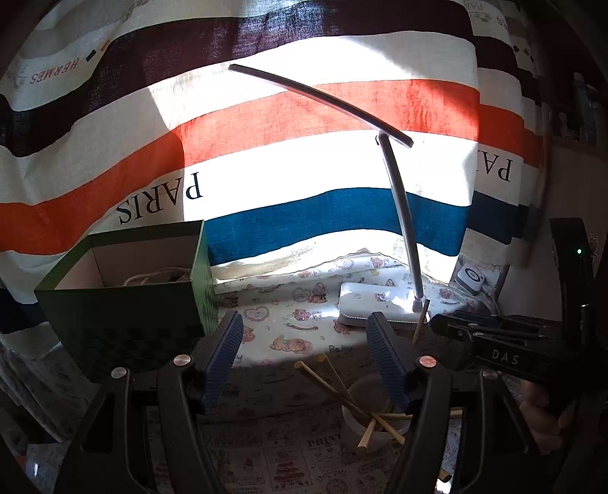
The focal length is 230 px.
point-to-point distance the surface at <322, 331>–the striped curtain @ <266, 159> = 22.8cm.
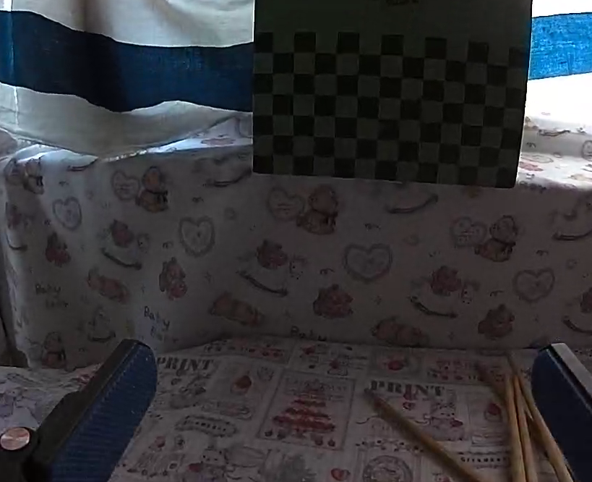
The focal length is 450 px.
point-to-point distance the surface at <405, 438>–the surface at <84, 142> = 32.4cm.
